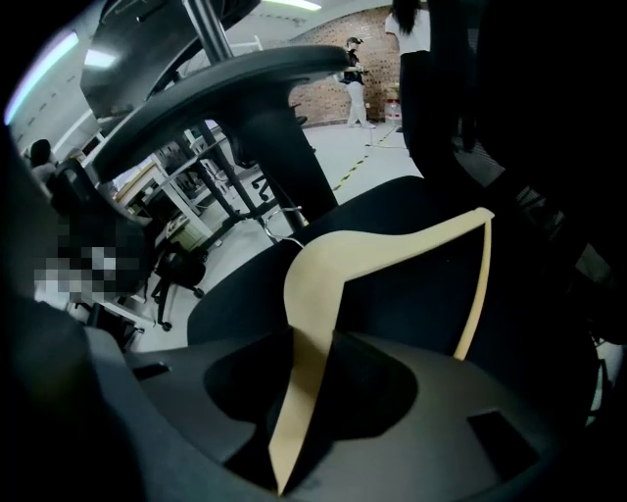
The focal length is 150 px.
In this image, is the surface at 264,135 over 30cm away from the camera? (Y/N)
N
